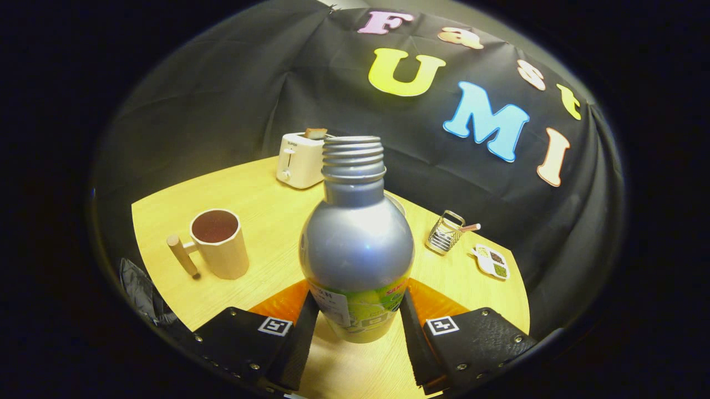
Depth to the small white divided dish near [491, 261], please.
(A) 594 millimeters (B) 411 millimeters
B

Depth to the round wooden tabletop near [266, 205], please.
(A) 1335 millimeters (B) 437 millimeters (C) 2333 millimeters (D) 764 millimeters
B

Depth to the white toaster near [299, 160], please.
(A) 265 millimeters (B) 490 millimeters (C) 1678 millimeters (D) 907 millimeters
B

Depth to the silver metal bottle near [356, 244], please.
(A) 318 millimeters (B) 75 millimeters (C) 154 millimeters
B

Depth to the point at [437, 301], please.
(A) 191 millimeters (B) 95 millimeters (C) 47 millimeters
B

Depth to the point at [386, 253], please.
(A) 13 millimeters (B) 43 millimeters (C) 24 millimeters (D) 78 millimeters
D

